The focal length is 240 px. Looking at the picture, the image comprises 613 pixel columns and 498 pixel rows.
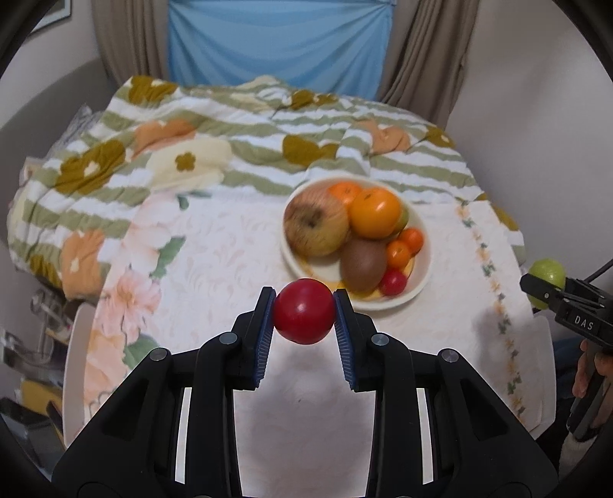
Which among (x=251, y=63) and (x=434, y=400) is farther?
(x=251, y=63)

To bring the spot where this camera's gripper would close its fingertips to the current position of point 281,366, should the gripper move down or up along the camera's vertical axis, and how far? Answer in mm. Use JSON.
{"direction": "down", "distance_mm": 96}

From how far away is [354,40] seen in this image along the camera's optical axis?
3.280 ft

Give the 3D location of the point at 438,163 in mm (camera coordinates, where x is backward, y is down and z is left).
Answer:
(-770, -268, -507)

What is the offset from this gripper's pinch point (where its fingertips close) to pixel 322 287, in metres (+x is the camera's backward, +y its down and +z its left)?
(0.020, -0.009, -0.009)

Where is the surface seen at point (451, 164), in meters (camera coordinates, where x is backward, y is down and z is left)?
(-0.775, -0.277, -0.581)

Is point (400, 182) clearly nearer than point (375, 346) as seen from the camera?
No

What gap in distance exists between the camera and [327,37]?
993 millimetres

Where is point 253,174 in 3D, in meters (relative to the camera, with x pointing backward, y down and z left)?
(-0.637, -0.166, 0.144)

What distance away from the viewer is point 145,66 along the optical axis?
0.850 meters

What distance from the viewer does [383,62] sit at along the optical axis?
106.5 centimetres

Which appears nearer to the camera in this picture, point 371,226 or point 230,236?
point 371,226

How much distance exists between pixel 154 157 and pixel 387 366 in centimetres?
78.2

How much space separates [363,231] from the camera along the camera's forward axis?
0.242 m

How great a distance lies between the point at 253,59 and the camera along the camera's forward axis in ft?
3.573

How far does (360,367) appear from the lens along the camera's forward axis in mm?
66

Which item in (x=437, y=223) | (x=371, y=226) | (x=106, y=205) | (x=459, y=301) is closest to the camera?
(x=371, y=226)

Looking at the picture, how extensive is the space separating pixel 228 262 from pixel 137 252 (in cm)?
13.5

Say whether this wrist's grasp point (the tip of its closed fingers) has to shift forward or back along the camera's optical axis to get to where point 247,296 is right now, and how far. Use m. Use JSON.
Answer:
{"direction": "forward", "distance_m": 0.117}

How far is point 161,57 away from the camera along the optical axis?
0.852 metres

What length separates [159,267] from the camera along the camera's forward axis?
0.252m

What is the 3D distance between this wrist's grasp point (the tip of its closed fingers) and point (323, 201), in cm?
12.7

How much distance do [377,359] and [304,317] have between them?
0.042 meters

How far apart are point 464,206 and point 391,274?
272mm

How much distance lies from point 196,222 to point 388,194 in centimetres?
24.8

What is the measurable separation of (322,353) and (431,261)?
16.7 cm

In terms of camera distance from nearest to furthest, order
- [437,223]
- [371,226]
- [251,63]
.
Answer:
[371,226], [437,223], [251,63]
